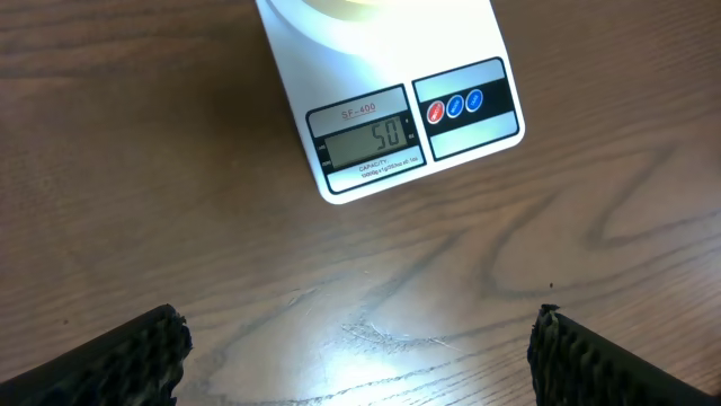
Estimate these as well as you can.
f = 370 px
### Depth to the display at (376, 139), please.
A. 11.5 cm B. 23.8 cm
B. 23.8 cm

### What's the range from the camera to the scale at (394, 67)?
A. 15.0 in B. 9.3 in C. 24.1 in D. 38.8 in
B. 9.3 in

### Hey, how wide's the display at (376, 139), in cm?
2.0 cm.

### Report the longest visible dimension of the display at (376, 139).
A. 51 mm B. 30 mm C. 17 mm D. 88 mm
A. 51 mm

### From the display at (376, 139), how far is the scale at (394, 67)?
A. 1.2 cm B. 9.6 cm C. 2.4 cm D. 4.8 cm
D. 4.8 cm

